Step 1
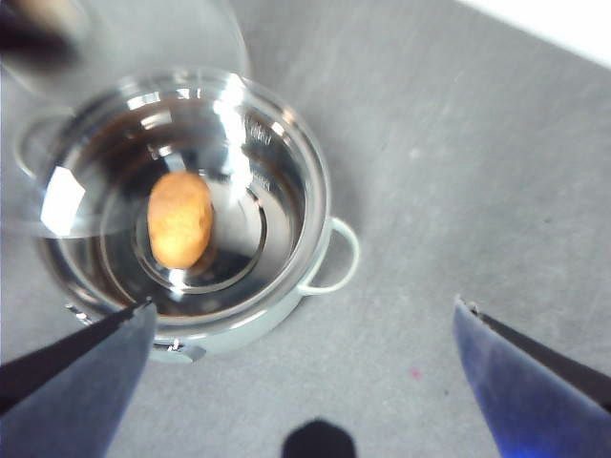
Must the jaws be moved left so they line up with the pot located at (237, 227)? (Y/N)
Y.
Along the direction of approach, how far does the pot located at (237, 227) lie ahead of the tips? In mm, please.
327 mm.
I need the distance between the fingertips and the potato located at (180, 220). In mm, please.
271 mm.
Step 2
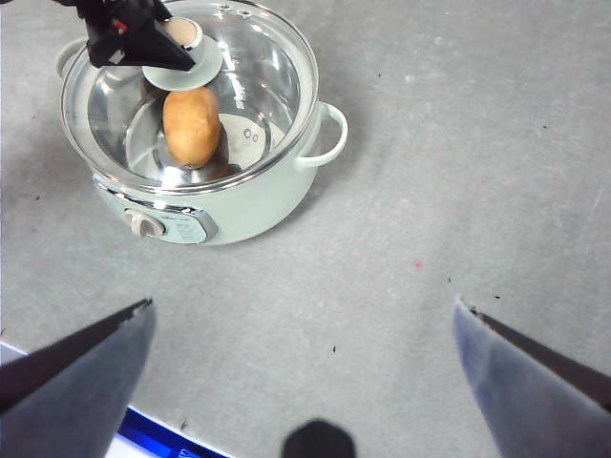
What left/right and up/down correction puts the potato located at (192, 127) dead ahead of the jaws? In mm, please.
Left: 120 mm / up: 10 mm.
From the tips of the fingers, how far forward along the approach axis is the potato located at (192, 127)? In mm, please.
324 mm.
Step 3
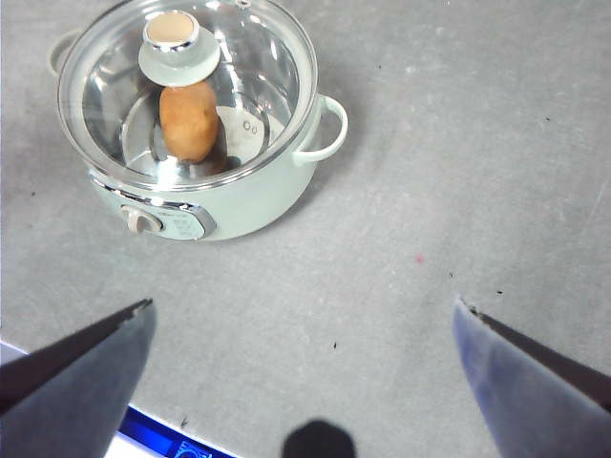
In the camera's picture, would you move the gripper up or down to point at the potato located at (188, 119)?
Up.
